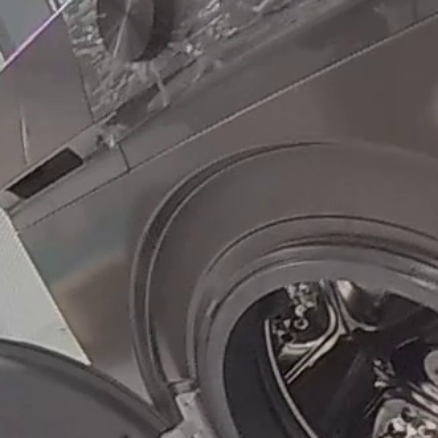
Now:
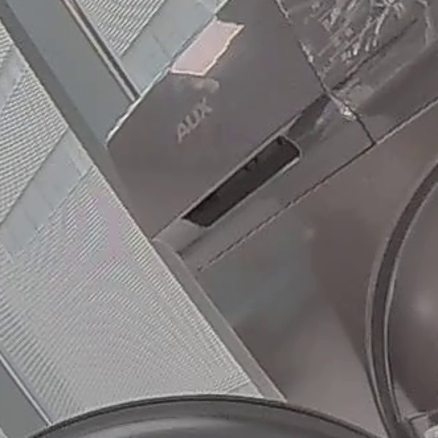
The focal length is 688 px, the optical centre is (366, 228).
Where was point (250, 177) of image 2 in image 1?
[50, 172]
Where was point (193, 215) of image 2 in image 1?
[14, 188]
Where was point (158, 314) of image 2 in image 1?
hidden
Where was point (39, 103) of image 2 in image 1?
out of view
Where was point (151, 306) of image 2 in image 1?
hidden
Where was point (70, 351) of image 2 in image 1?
out of view
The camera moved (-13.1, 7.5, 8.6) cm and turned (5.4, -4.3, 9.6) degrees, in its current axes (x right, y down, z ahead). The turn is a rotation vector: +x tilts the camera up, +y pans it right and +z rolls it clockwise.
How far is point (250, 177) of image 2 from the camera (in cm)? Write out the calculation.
Match in image 1: (50, 172)
Lens distortion: too large to triangulate
Estimated depth ~ 43.5 cm
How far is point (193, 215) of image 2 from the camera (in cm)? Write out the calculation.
Match in image 1: (14, 188)
Lens distortion: too large to triangulate
Estimated depth ~ 47.4 cm
